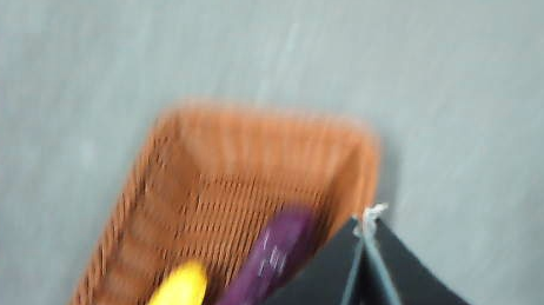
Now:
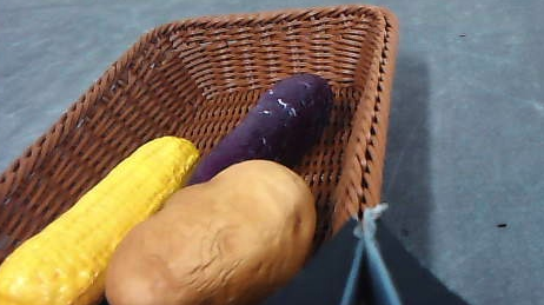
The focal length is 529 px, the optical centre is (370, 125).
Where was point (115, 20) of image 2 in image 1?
[108, 7]
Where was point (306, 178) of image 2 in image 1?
hidden
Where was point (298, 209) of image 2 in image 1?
out of view
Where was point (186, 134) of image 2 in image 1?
[191, 224]
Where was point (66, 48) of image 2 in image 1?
[63, 49]
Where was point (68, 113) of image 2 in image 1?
[102, 246]
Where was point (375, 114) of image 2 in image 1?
out of view
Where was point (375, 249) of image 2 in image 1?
on the gripper
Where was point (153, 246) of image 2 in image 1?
out of view
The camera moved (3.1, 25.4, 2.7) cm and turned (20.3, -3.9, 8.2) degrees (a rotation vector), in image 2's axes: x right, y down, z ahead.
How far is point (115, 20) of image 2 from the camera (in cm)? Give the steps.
Match in image 1: (108, 7)
Lens distortion: small
With the camera's turn undone = (108, 7) rotated by (-20.3, 3.9, -8.2) degrees = (152, 232)
Disparity in y = 232 - 20 = 212 px
Pixels from centre = 232 - 125 = 107 px
Depth = (focal length · move down - pixels from centre · move ahead) / disparity = (529 · 25.4 - 107 · 2.7) / 212 = (13436.6 - 288.9) / 212 = 13147.7 / 212 = 62.0 cm
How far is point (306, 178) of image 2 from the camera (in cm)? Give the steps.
Match in image 1: hidden, so can't triangulate
Depth ≈ 32.5 cm
